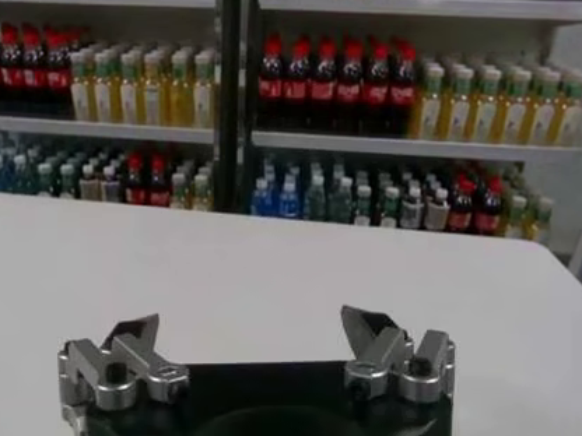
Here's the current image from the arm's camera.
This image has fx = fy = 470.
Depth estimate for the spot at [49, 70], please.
Roughly 4.2 ft.
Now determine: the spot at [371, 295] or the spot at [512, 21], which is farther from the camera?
The spot at [512, 21].
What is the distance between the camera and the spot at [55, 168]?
Roughly 4.7 ft.
